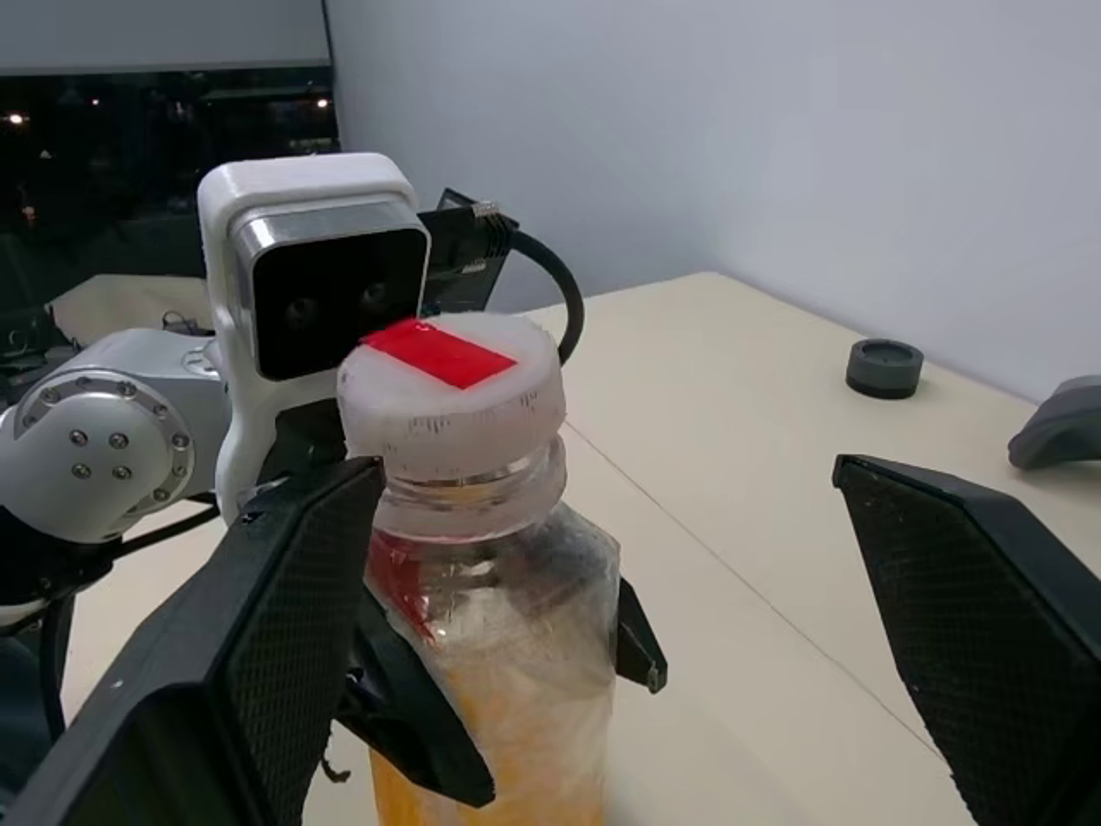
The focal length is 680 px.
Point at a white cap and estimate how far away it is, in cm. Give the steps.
Location: (449, 396)
Endpoints: (341, 412), (560, 381)
Size in pixels = √((560 − 341)² + (412 − 381)²) = 221 px
True size ≈ 4.1 cm
Distance = focal length × true size / size in pixels = 680 × 4.1 / 221 = 12.6 cm
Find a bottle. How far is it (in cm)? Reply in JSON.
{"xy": [487, 572], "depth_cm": 13.3}
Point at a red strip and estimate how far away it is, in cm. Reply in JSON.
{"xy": [453, 360], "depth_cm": 12.7}
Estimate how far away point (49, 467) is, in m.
0.225
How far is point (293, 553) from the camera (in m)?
0.070
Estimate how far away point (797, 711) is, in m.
0.340
